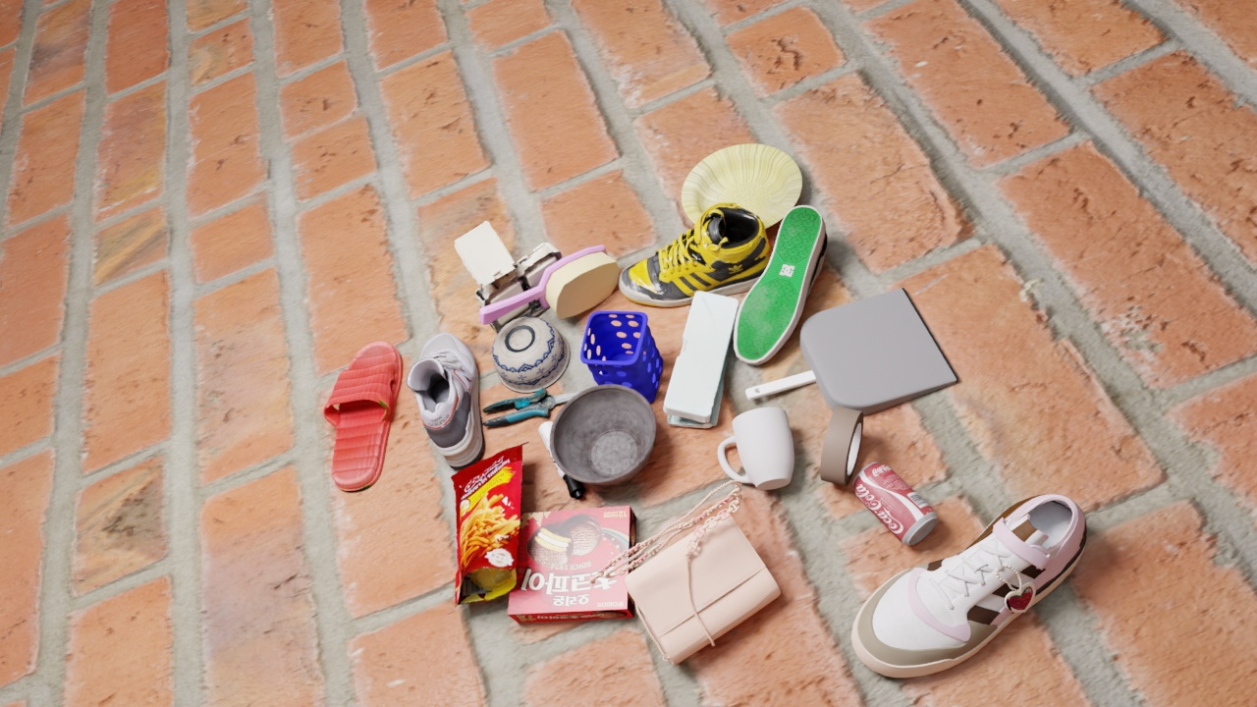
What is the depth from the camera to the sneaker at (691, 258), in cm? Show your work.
Opposite edges: (639, 304), (759, 216)
Actual size parallel to the image plane: about 21.4 cm
Size in the image = sqrt((759 - 639)^2 + (304 - 216)^2) = 149 px
Focal length: about 900 px
Distance from the camera = focal length * actual size / size in the image = 900 * 21.4 / 149 = 129.3 cm
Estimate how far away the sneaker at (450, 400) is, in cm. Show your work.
Opposite edges: (429, 339), (476, 460)
Actual size parallel to the image plane: about 18.7 cm
Size in the image = sqrt((476 - 429)^2 + (460 - 339)^2) = 130 px
Distance from the camera = focal length * actual size / size in the image = 900 * 18.7 / 130 = 129.5 cm
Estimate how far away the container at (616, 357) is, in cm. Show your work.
Opposite edges: (645, 313), (645, 398)
Actual size parallel to the image plane: about 11.8 cm
Size in the image = 398 - 313 = 85 px
Distance from the camera = focal length * actual size / size in the image = 900 * 11.8 / 85 = 124.9 cm
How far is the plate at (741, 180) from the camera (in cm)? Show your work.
Opposite edges: (682, 185), (802, 185)
Actual size parallel to the image plane: about 18.6 cm
Size in the image = 802 - 682 = 120 px
Distance from the camera = focal length * actual size / size in the image = 900 * 18.6 / 120 = 139.5 cm
